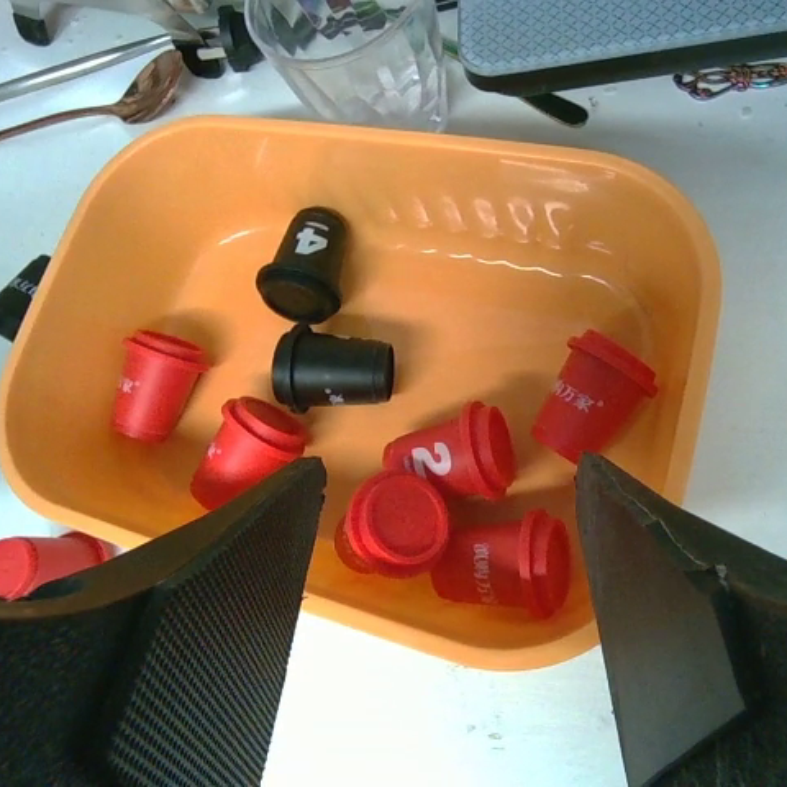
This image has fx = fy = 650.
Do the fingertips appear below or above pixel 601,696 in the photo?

Above.

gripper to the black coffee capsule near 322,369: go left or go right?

left

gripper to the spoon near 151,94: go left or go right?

left

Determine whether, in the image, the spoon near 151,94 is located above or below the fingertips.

Above.

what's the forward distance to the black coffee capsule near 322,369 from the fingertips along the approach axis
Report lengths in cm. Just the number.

8.8

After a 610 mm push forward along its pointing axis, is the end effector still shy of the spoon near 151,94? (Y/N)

N.

